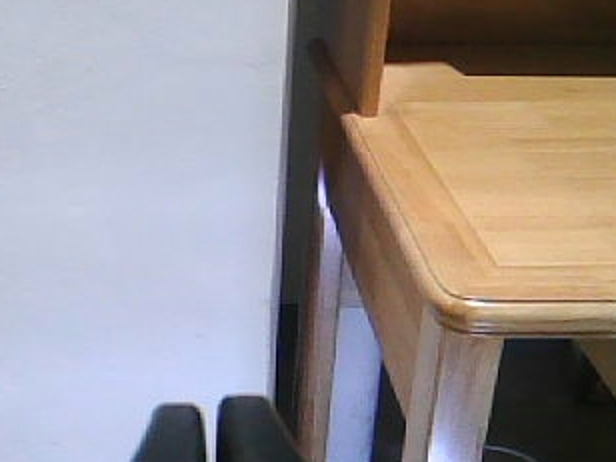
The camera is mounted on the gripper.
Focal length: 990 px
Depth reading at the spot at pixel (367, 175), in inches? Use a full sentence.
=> Along the camera's viewing axis, the spot at pixel (367, 175) is 29.4 inches out.
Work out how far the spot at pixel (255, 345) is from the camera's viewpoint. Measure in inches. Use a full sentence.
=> The distance from the camera to the spot at pixel (255, 345) is 35.7 inches.
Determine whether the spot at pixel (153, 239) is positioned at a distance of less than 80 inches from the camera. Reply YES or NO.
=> YES.
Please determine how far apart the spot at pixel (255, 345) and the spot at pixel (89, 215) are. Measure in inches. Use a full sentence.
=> The distance separating the spot at pixel (255, 345) and the spot at pixel (89, 215) is roughly 7.8 inches.
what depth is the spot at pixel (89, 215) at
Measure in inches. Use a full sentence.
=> The picture puts the spot at pixel (89, 215) at a depth of 32.5 inches.
